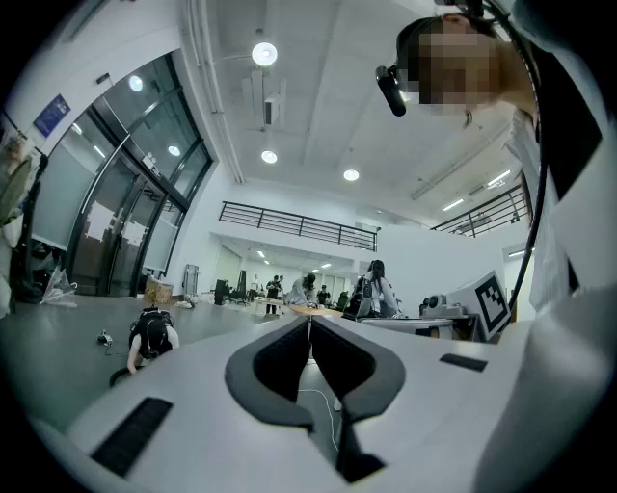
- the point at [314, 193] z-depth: 5.89 m
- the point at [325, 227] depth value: 5.44 m
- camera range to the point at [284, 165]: 5.75 m
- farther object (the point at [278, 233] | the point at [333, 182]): the point at [333, 182]
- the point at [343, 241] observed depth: 5.56 m
